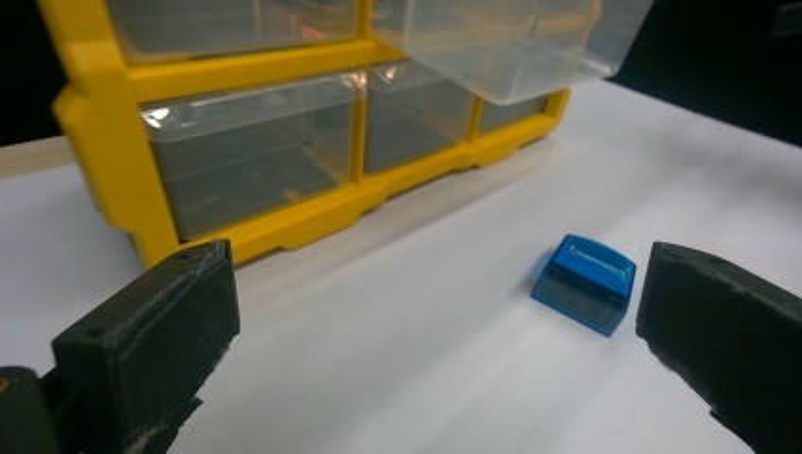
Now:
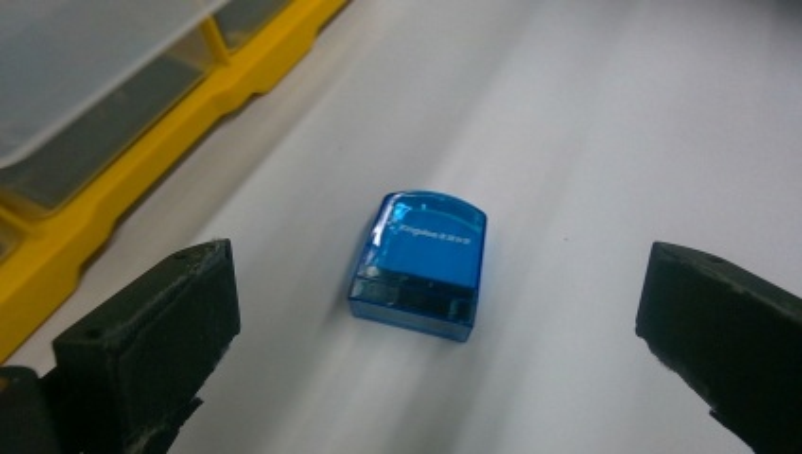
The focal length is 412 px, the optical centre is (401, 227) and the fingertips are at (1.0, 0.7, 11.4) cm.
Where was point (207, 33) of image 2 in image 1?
[473, 119]
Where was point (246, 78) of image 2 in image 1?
[479, 153]
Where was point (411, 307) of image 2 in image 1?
[574, 302]
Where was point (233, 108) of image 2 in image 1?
[462, 167]
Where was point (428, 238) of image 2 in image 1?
[595, 263]
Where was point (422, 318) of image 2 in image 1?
[580, 312]
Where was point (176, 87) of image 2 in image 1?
[442, 142]
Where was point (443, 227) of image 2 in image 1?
[607, 260]
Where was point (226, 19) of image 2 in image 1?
[485, 117]
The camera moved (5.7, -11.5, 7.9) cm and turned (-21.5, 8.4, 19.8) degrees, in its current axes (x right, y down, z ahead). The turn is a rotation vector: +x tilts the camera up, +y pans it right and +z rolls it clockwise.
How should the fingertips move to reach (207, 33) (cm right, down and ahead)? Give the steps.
Same point in image 1: (473, 119)
Lens distortion: small
Corrected for the turn = (473, 119) rotated by (21.5, -8.4, -19.8) degrees = (342, -81)
Disparity in x = 342 − 207 = 135 px
Pixels from centre = 342 − 401 = -59 px
Depth = (focal length × move right − pixels from centre × move ahead) ÷ disparity = (412 × 5.7 − (-59) × 7.9) ÷ 135 = (2348.4 − (-466.1)) ÷ 135 = 2814.5 ÷ 135 = 20.8 cm
Right of the camera ≈ -10.0 cm
Down from the camera ≈ -10.0 cm
From the fingertips = (right, down, depth) − fingertips = (-10.0, -10.0, 20.8) − (1.0, 0.7, 11.4) = (-11.0, -10.7, 9.4) cm
Between the fingers? no
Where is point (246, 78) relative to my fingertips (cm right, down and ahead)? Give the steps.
Same point in image 1: (479, 153)
Lens distortion: small
Corrected for the turn = (479, 153) rotated by (21.5, -8.4, -19.8) degrees = (362, -38)
Disparity in x = 362 − 246 = 116 px
Pixels from centre = 362 − 401 = -39 px
Depth = (focal length × move right − pixels from centre × move ahead) ÷ disparity = (412 × 5.7 − (-39) × 7.9) ÷ 116 = (2348.4 − (-308.1)) ÷ 116 = 2656.5 ÷ 116 = 22.9 cm
Right of the camera = (x − centre x) × depth ÷ focal length = (246 − 401) × 22.9 ÷ 412 = -8.6 cm
Down from the camera = (y − centre y) × depth ÷ focal length = (78 − 227) × 22.9 ÷ 412 = -8.3 cm
From the fingertips = (right, down, depth) − fingertips = (-8.6, -8.3, 22.9) − (1.0, 0.7, 11.4) = (-9.6, -9.0, 11.5) cm
Between the fingers? no
